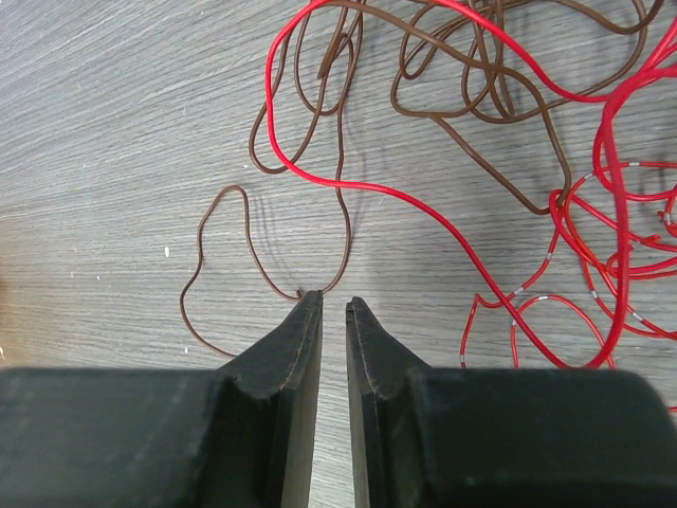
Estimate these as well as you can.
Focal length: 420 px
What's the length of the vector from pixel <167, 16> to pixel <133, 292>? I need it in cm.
It comes to 16.8 cm.
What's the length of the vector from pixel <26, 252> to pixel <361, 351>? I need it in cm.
It comes to 36.0 cm.
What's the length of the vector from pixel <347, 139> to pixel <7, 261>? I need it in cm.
It comes to 34.5 cm.
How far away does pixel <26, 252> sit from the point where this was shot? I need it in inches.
Around 13.3 in.
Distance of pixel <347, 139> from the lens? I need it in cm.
It's 18.0 cm away.
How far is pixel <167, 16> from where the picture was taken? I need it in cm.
22.2 cm, roughly.
